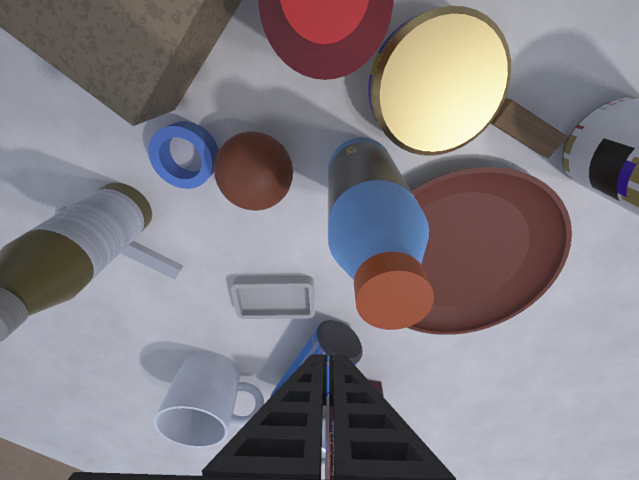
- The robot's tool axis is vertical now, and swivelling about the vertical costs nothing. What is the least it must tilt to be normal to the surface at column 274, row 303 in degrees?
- Around 0°
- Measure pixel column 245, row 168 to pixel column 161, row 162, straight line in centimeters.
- Around 8 cm
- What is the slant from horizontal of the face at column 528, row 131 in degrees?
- Around 0°
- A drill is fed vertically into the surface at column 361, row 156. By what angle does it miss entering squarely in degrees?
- Around 90°
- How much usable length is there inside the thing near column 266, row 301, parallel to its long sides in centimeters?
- Around 7 cm
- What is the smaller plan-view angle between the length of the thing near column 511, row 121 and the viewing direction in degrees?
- Around 65°
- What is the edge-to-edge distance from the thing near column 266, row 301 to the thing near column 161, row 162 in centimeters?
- Around 10 cm
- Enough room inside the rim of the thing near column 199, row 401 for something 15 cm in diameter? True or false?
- False
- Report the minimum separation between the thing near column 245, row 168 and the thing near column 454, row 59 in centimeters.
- Around 7 cm
